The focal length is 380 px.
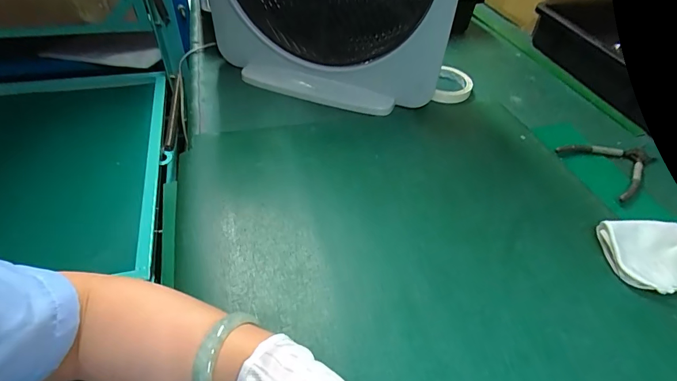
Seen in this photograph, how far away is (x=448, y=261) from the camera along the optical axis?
0.416 metres

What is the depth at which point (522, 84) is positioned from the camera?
26.82 inches

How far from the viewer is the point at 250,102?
0.573 m

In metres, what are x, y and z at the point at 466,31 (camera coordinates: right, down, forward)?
(0.276, -0.342, 0.828)

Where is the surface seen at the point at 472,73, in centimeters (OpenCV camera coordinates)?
(23.9, -20.8, 68.5)

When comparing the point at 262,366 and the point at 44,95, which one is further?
the point at 44,95

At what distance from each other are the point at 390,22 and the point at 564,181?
358 millimetres

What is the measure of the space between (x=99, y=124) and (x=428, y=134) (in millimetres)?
715

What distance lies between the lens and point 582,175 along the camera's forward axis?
1.719 ft

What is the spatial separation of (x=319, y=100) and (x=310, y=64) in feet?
0.187

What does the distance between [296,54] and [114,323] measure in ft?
1.468

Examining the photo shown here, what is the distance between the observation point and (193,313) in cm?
28.4

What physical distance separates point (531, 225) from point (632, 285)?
0.369ft

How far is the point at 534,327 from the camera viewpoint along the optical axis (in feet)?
1.184

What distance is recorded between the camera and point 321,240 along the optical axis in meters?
0.421

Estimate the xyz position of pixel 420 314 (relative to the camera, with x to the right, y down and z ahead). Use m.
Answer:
(0.079, 0.120, 0.371)

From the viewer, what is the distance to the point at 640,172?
526 mm

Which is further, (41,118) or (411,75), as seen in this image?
(41,118)

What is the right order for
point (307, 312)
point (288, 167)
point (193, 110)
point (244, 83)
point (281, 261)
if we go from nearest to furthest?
point (307, 312) → point (281, 261) → point (288, 167) → point (193, 110) → point (244, 83)

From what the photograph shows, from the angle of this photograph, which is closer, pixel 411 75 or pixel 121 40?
pixel 411 75

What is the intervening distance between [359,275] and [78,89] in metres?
0.740

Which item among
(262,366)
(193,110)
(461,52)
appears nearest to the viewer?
(262,366)

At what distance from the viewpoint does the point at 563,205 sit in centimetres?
48.7
